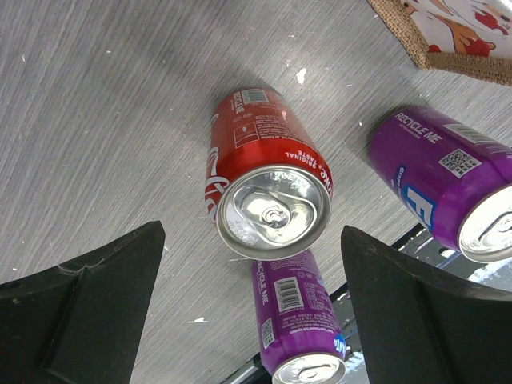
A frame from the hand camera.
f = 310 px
In the photo, the purple can at column 449, row 171 is found to the right of the gripper.
The estimated depth of the red can at column 269, row 190 from the camera is 13.8 centimetres.
The side-to-side move that centers the gripper on the red can at column 269, row 190 is 0.8 centimetres right.
The purple can at column 449, row 171 lies ahead of the gripper tips, along the gripper axis, by 3.8 centimetres.
